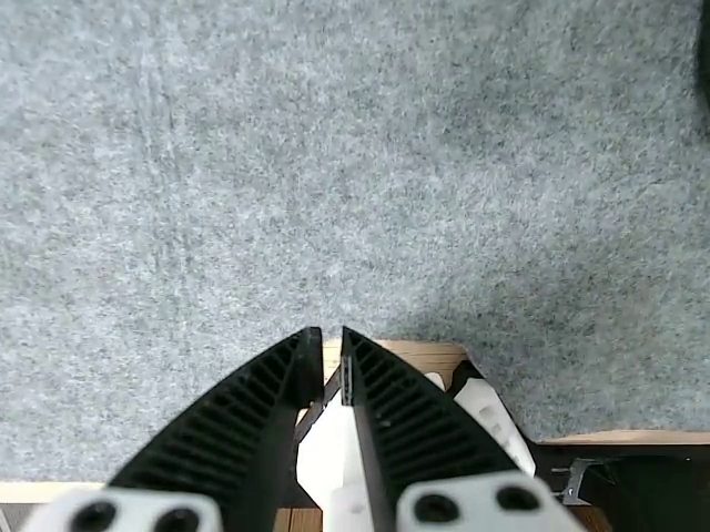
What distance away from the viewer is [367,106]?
18.3 centimetres

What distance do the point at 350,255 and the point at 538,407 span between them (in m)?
0.119

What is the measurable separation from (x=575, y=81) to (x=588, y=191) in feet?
0.138

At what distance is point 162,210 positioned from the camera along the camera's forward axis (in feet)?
0.656

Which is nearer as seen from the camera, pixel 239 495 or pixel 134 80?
pixel 239 495

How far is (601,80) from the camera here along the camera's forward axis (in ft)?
0.587

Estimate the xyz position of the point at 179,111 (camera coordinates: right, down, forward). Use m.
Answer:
(-0.059, -0.054, 0.184)

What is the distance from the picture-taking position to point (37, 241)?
206 millimetres

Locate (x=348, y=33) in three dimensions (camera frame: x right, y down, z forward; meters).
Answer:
(0.003, -0.077, 0.173)

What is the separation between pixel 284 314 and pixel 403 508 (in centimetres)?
15.3

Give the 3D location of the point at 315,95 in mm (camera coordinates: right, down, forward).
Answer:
(-9, -59, 181)

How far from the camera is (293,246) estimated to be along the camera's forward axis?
0.206 metres

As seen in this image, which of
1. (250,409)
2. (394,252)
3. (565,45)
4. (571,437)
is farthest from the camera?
(571,437)

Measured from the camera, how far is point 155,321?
222 millimetres

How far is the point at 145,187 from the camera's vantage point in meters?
0.196

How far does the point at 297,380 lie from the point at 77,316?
0.148 metres

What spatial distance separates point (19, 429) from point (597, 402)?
28.0cm

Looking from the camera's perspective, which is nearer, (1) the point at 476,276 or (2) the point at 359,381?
(2) the point at 359,381

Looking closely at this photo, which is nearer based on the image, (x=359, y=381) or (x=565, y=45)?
(x=359, y=381)

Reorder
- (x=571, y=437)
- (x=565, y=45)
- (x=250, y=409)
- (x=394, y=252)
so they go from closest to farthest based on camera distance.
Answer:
(x=250, y=409) < (x=565, y=45) < (x=394, y=252) < (x=571, y=437)

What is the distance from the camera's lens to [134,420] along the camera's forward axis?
0.807 feet

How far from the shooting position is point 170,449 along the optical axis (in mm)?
87

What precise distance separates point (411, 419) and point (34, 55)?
0.177 m
